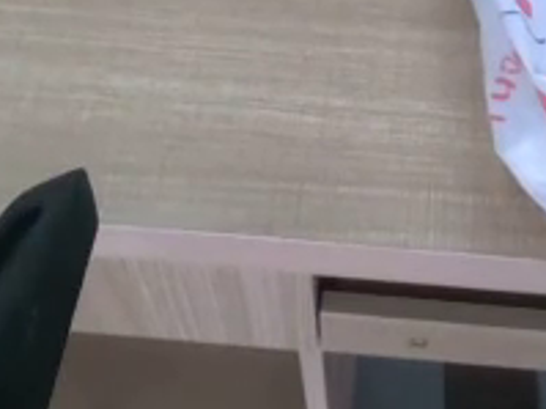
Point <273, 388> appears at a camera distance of 994 mm.
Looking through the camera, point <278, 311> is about 498 mm away.
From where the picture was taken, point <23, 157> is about 435 mm away.
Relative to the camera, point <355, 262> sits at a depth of 403 mm.
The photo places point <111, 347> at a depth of 1032 mm.
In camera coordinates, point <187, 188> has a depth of 419 mm.
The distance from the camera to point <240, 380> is 1003 mm.
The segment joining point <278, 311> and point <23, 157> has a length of 158 mm.
